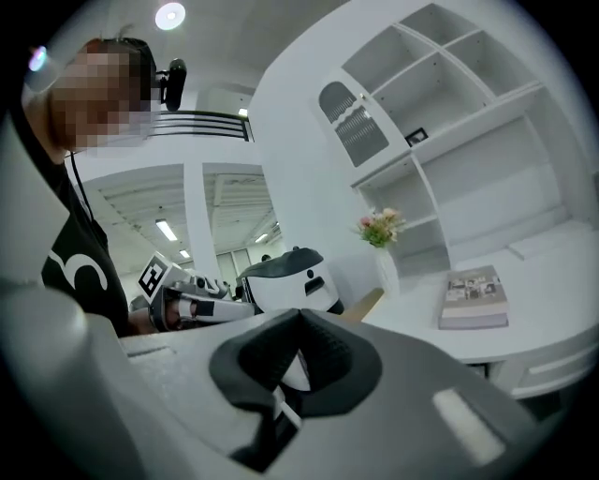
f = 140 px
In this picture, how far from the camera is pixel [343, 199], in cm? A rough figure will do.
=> It's roughly 102cm from the lens.
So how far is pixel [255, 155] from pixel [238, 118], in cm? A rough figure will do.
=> The distance is about 132cm.
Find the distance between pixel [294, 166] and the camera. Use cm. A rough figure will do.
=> I'd estimate 138cm.
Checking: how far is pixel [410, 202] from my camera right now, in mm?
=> That's 658mm.
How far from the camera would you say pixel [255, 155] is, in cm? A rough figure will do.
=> Depth: 194cm.
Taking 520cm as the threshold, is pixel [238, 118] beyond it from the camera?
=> Nope
